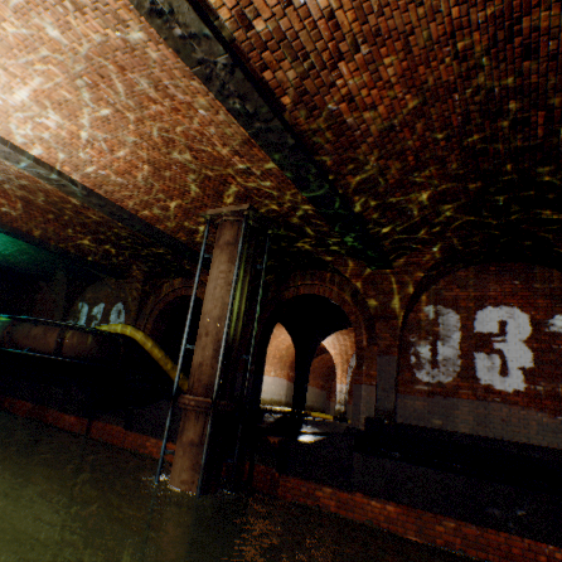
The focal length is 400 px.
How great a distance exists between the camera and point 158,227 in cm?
1005

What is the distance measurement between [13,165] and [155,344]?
7454mm

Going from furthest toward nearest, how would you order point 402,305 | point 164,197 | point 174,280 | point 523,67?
point 174,280, point 402,305, point 164,197, point 523,67

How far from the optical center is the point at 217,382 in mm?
8019

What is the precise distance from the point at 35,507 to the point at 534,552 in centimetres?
1304

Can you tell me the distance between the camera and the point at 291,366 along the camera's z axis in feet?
88.3

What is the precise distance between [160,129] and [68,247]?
8.18 m

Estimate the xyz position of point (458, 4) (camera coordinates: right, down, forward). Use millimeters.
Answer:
(1776, -2827, 4193)

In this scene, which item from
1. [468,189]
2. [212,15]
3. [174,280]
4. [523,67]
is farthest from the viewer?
[174,280]

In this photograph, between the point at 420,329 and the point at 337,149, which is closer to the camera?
the point at 337,149

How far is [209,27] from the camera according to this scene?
4.15m

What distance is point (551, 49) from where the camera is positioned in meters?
4.59

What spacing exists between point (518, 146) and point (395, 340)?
5.76 m

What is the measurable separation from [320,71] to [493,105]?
7.72 feet

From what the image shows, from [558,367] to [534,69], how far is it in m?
6.81

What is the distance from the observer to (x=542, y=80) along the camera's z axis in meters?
5.00

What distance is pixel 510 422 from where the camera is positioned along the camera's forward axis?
9377mm

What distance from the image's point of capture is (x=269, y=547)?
8.83 meters

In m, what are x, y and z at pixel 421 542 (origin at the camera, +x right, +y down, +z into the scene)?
(2.37, 4.50, 7.45)

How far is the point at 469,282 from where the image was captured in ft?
34.9

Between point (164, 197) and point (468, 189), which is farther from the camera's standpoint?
point (164, 197)

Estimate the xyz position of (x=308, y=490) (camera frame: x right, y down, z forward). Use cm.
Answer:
(51, 432, 863)

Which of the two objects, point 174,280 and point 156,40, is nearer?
point 156,40
